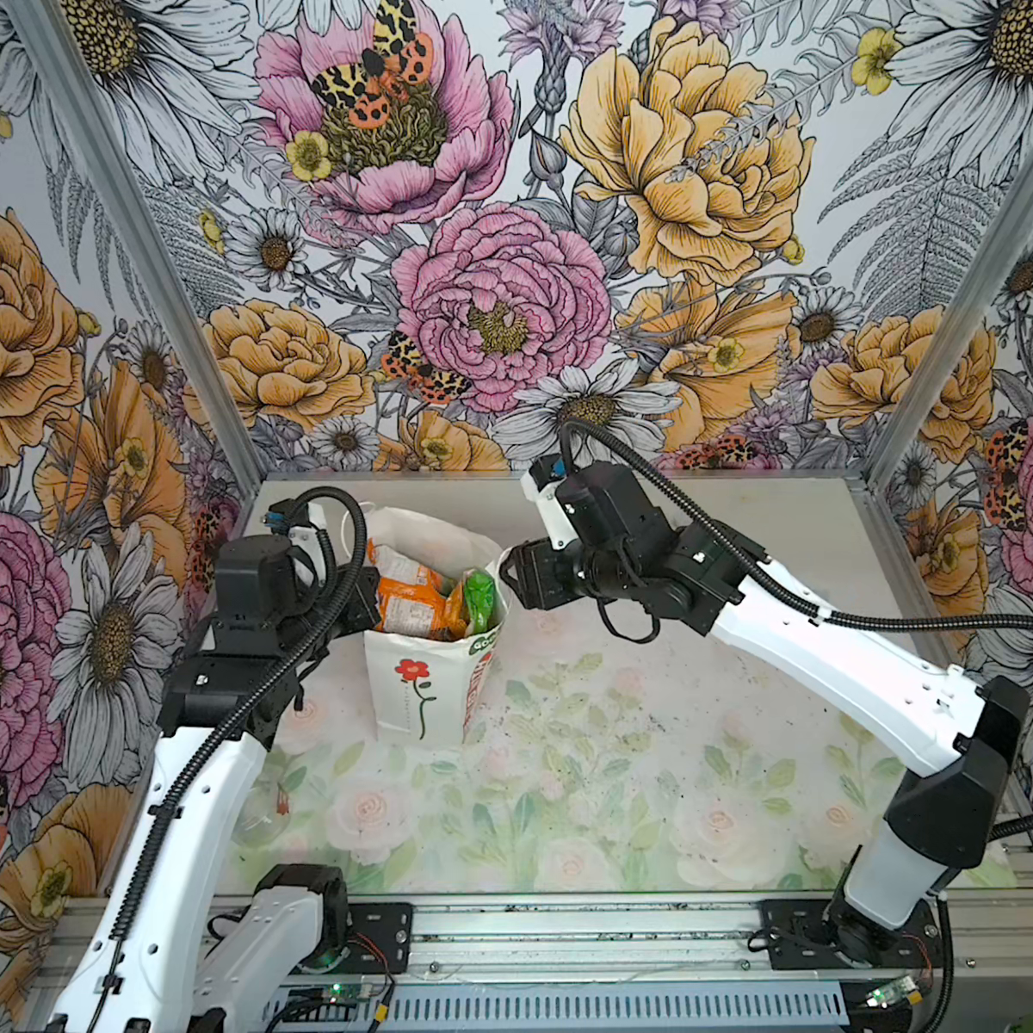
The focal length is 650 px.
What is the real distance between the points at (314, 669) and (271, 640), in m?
0.116
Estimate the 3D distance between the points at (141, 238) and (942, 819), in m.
1.095
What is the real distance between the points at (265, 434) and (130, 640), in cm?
44.3
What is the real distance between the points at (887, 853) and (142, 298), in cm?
111.5
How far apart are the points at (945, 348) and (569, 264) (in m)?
0.617
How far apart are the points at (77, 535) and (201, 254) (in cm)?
43.3
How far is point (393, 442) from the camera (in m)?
1.205
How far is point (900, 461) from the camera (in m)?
1.221
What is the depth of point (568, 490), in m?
0.551
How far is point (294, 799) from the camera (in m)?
0.850
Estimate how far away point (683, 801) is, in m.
0.861
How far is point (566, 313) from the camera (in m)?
1.013
